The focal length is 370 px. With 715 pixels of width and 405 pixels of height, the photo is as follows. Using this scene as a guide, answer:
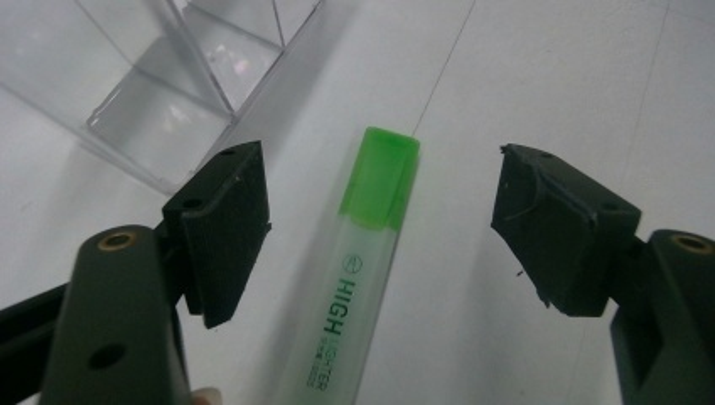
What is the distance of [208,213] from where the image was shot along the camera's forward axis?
7.5 cm

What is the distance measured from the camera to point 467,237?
5.92 inches

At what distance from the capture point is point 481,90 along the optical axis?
172 millimetres

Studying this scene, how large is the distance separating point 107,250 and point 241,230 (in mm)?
30

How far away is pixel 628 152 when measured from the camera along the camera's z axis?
16.4cm

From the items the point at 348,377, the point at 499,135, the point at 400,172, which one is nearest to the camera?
the point at 348,377

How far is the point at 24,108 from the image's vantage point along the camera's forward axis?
165mm

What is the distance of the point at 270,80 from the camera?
171 millimetres

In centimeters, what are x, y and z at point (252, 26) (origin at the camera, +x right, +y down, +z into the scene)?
(-5.2, -8.7, 18.0)

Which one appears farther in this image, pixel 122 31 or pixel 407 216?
pixel 122 31

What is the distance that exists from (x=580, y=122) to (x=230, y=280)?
166 mm

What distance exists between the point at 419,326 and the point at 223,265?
0.085 meters

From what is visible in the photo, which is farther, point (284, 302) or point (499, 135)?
point (499, 135)

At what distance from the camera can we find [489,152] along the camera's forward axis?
0.162 meters

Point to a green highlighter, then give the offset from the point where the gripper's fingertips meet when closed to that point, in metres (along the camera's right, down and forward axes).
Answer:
(358, 279), offset (-0.004, 0.032, 0.024)

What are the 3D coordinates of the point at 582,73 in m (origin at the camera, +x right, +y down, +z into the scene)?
(0.109, -0.063, 0.176)

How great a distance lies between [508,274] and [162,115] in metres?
0.164

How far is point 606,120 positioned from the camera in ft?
0.553
